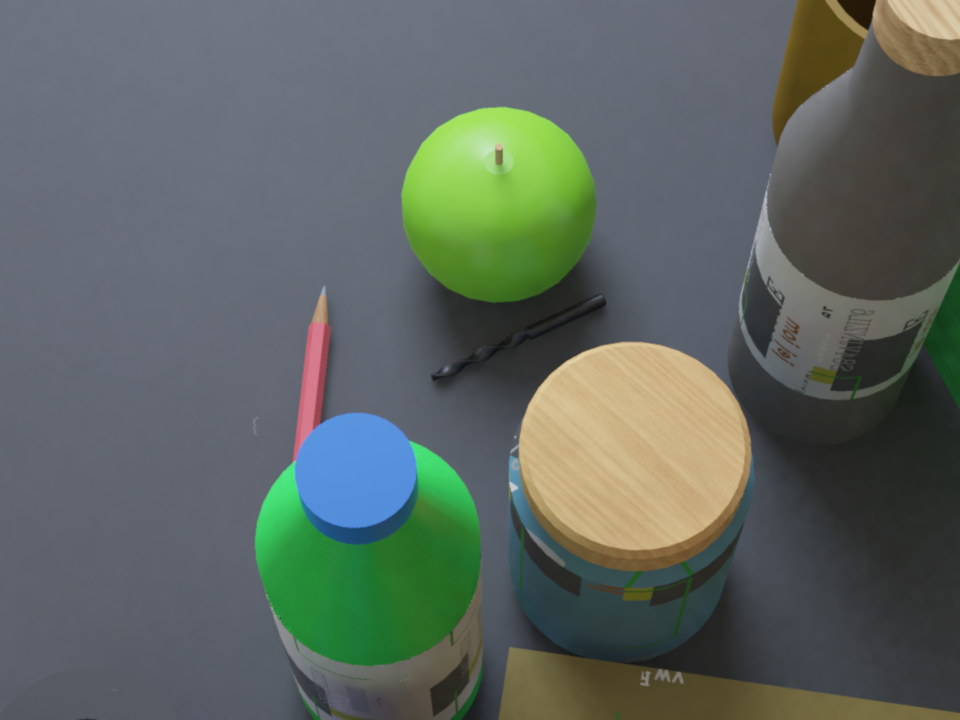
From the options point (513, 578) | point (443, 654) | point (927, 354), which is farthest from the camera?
point (927, 354)

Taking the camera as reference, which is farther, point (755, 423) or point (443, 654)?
point (755, 423)

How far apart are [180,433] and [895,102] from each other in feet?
0.94

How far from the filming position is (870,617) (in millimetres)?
695

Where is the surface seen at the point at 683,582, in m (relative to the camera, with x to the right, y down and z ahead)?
(0.058, 0.064, 0.615)

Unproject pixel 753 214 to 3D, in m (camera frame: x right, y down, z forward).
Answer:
(0.096, -0.051, 0.752)

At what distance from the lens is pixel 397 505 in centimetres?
52.4

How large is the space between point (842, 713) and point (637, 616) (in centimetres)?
7.3

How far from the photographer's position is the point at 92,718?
0.66 m

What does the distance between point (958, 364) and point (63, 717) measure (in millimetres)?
309

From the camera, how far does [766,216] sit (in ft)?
2.05

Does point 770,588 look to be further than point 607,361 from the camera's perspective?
Yes

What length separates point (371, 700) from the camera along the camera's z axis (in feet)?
2.02

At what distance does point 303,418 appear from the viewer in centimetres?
71.6

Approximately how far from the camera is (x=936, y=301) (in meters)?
0.64

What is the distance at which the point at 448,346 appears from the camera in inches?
28.88

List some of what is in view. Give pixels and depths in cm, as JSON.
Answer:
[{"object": "bottle", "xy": [374, 575], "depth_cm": 54.8}]

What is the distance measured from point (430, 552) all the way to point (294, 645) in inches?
2.50
